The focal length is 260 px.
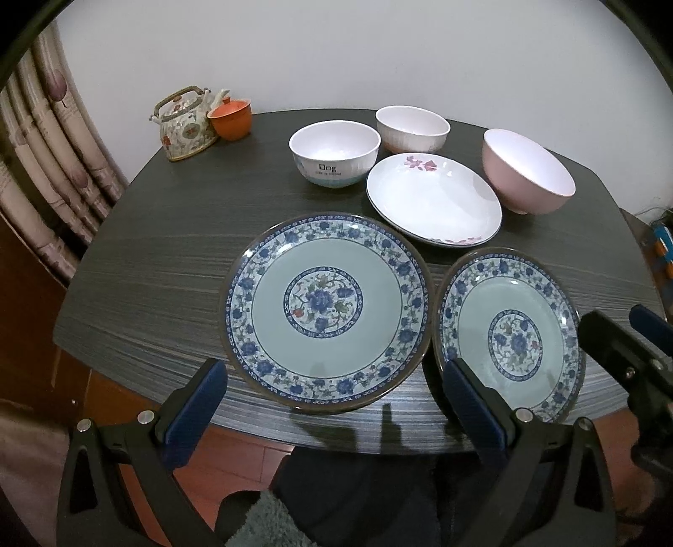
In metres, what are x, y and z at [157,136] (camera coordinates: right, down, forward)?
(-0.533, -0.444, 0.540)

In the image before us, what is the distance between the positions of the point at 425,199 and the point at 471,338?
18.5 cm

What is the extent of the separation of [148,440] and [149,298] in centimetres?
27.1

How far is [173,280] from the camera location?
26.8 cm

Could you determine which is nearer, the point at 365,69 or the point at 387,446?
the point at 387,446

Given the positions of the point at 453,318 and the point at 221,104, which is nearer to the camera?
the point at 453,318

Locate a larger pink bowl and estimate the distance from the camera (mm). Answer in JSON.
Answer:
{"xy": [528, 170], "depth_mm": 296}

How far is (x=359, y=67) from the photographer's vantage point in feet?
1.262

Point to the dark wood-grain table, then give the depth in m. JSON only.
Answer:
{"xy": [159, 274], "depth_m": 0.273}

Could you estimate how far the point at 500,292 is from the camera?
0.233 m

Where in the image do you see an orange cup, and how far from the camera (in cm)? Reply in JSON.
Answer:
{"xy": [231, 118], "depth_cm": 37.3}

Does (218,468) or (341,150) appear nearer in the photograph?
(341,150)

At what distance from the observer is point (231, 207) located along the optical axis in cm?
32.3

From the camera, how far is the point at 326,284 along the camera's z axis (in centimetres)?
24.9

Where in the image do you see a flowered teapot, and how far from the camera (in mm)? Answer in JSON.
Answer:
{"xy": [184, 123], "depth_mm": 361}

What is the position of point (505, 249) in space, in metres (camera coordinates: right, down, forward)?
(0.185, -0.040, 0.239)

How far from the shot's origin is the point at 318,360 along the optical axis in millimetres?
212

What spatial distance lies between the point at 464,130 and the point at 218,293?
1.811 ft

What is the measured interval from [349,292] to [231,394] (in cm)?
14.4

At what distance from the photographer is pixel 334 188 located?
32.8 cm

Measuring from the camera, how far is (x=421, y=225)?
28.2cm
